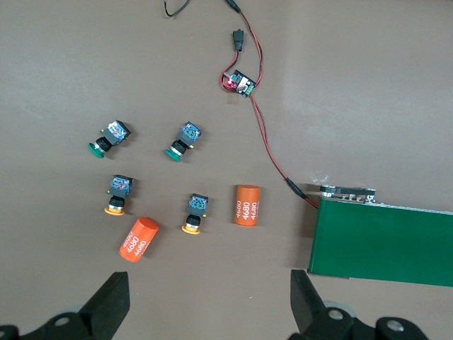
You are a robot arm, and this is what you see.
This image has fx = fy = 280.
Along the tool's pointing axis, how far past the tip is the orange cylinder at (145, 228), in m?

approx. 0.371 m

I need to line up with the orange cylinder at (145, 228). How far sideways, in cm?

left: 15.5 cm

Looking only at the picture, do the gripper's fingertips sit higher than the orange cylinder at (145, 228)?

no

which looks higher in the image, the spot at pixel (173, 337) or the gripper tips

the gripper tips

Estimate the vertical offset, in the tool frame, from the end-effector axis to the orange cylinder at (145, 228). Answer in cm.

down: 8.0 cm

